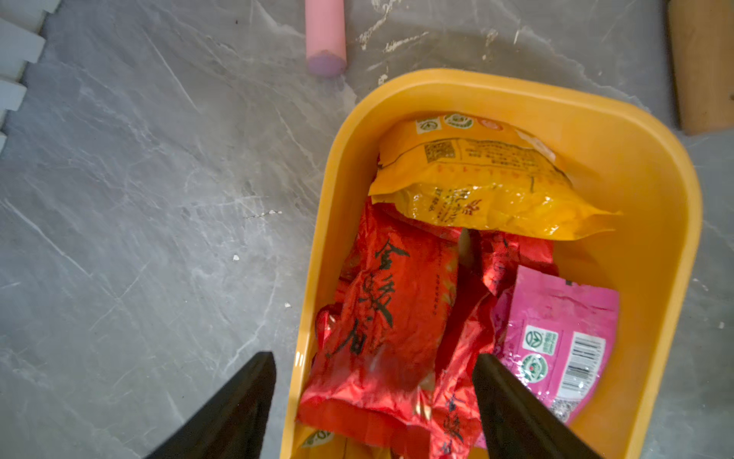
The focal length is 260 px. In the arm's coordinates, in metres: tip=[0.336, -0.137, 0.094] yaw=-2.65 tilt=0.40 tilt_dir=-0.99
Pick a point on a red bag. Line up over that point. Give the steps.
Red bag: pixel (381, 318)
Where the gripper would land: (369, 360)
Gap right in the image ≈ 0.005 m
Gap up in the image ≈ 0.013 m
Image right, in the arm's axes = (cos(yaw), sin(yaw)) = (cos(-2.65), sin(-2.65)) = (-0.882, -0.472)
Image up, in the arm's axes = (-sin(yaw), cos(yaw)) = (0.472, -0.882)
Move = gap right × image right + gap up × image up = 0.005 × (-0.882, -0.472) + 0.013 × (0.472, -0.882) = (0.002, -0.014) m
Target = tip + move = (0.336, -0.137) + (0.002, -0.014) = (0.338, -0.151) m
Length of the move = √(0.002² + (-0.014)²) = 0.014 m
Lined up before the move (within 0.02 m)? 0.014 < 0.02, so yes
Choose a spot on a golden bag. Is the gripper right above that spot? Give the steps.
Golden bag: pixel (476, 179)
Where the gripper would land: (369, 360)
Gap right in the image ≈ 0.046 m
Gap up in the image ≈ 0.066 m
Image right, in the arm's axes = (cos(yaw), sin(yaw)) = (cos(-2.65), sin(-2.65)) = (-0.882, -0.472)
Image up, in the arm's axes = (-sin(yaw), cos(yaw)) = (0.472, -0.882)
Move = gap right × image right + gap up × image up = 0.046 × (-0.882, -0.472) + 0.066 × (0.472, -0.882) = (-0.009, -0.080) m
Target = tip + move = (0.336, -0.137) + (-0.009, -0.080) = (0.327, -0.217) m
Length of the move = √((-0.009)² + (-0.080)²) = 0.081 m
Lined up (within 0.02 m)? 0.081 ≥ 0.02, so no
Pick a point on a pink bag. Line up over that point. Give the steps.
Pink bag: pixel (556, 337)
Where the gripper would land: (369, 360)
Gap right in the image ≈ 0.094 m
Gap up in the image ≈ -0.008 m (measured in the arm's xy plane; from this camera angle, the point appears above the landing spot)
Image right, in the arm's axes = (cos(yaw), sin(yaw)) = (cos(-2.65), sin(-2.65)) = (-0.882, -0.472)
Image up, in the arm's axes = (-sin(yaw), cos(yaw)) = (0.472, -0.882)
Move = gap right × image right + gap up × image up = 0.094 × (-0.882, -0.472) + (-0.008) × (0.472, -0.882) = (-0.087, -0.037) m
Target = tip + move = (0.336, -0.137) + (-0.087, -0.037) = (0.249, -0.174) m
Length of the move = √((-0.087)² + (-0.037)²) = 0.095 m
Lined up before the move (within 0.02 m)? 0.095 ≥ 0.02, so no
